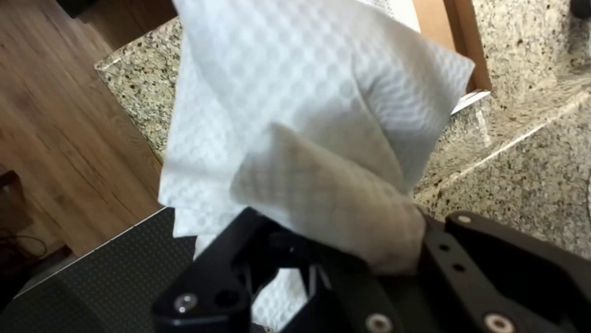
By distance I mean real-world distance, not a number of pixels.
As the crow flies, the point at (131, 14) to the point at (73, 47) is 23 cm.
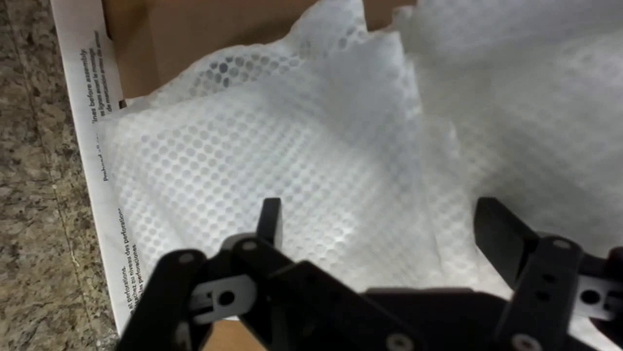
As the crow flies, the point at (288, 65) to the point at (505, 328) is 14 cm.
